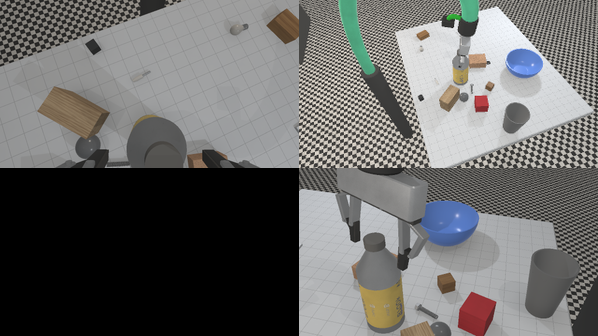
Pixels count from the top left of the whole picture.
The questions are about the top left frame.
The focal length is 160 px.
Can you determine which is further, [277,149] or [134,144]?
[277,149]

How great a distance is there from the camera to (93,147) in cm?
24.8

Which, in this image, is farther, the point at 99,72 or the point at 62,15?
the point at 62,15

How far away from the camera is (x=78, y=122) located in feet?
0.740

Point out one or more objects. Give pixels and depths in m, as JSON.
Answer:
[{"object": "bottle", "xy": [158, 150], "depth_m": 0.122}, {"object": "plug", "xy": [140, 76], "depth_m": 0.300}, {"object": "block", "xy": [74, 112], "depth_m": 0.227}, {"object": "bolt", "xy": [118, 164], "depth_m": 0.270}, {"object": "ball", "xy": [87, 146], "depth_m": 0.244}, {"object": "bulb", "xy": [238, 29], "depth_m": 0.315}]

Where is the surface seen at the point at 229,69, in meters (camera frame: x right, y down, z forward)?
(0.164, -0.030, 0.321)

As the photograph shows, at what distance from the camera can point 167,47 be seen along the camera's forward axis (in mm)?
322

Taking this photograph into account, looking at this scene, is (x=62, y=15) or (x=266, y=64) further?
(x=62, y=15)

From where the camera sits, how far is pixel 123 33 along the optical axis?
0.321 m

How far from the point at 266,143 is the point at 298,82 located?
0.147 meters

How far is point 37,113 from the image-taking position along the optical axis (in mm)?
285

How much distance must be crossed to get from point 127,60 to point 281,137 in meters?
0.337

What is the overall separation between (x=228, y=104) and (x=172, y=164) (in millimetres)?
234

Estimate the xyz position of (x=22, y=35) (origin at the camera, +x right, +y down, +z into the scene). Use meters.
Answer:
(-0.884, -0.336, 1.087)

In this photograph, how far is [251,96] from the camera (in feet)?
1.032

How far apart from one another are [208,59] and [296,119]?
21.0cm

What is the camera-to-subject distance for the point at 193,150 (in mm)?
290

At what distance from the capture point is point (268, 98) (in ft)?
1.036
